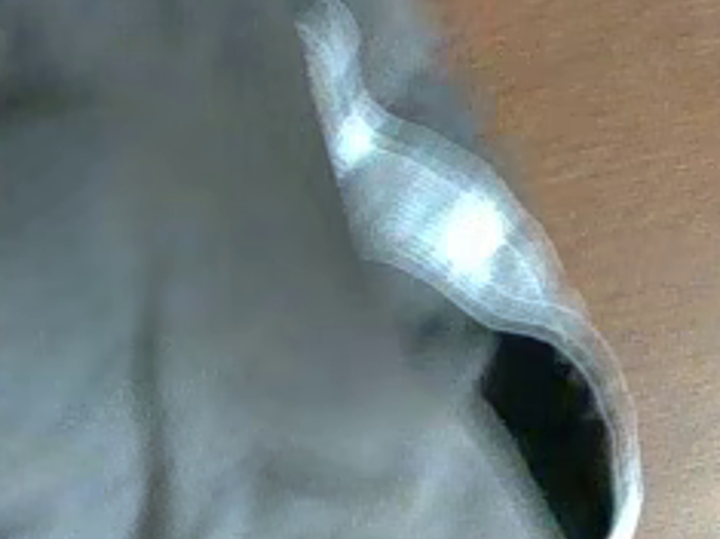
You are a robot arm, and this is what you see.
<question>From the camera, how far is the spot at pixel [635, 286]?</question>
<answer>Approximately 20.5 centimetres.</answer>
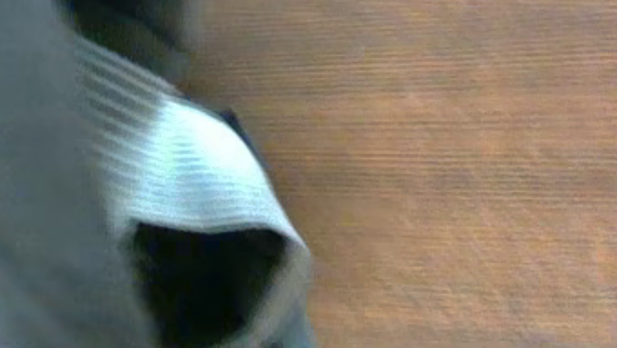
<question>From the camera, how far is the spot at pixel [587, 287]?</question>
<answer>Approximately 16.2 centimetres.</answer>
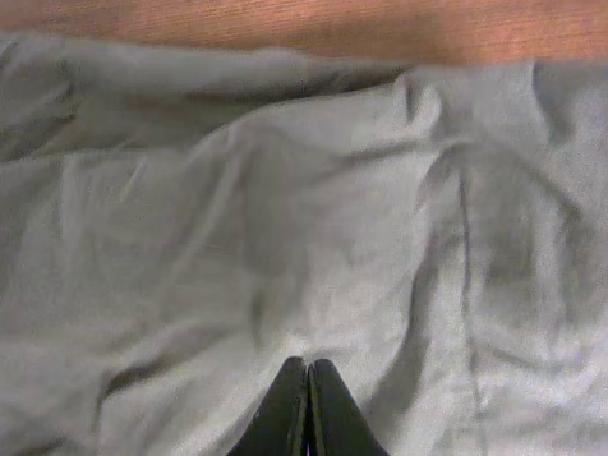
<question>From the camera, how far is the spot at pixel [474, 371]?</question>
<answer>Approximately 16.9 centimetres.</answer>
